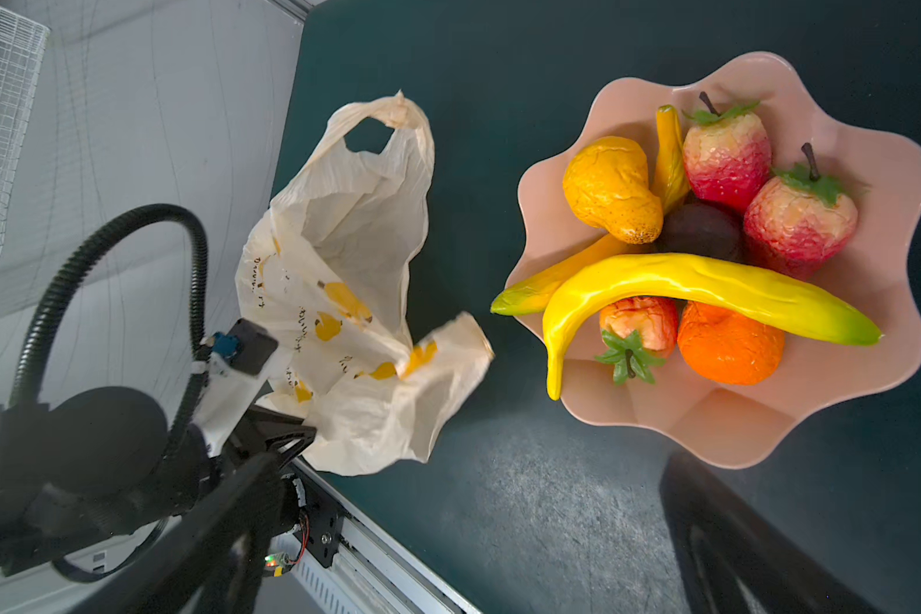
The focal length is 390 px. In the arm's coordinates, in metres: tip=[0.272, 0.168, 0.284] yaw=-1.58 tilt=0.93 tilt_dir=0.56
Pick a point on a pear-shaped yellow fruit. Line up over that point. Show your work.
Pear-shaped yellow fruit: at (613, 189)
Where the gripper would land: (647, 418)
Gap right in the picture: about 0.000 m
Gap up in the picture: about 0.147 m
Picture right, in the arm's axes = (cos(yaw), sin(yaw)) = (cos(-1.58), sin(-1.58)) = (-0.009, -1.000)
Picture up, in the arm's axes = (-sin(yaw), cos(yaw)) = (1.000, -0.009)
Move = gap right * picture right + gap up * picture up = 0.000 * (-0.009, -1.000) + 0.147 * (1.000, -0.009) = (0.147, -0.001) m
Goal = tip + move = (0.272, 0.168) + (0.147, -0.001) = (0.419, 0.167) m
Length of the move = sqrt(0.147^2 + (-0.001)^2) = 0.147 m
Lined up before moving (within 0.02 m)? 0.147 >= 0.02, so no
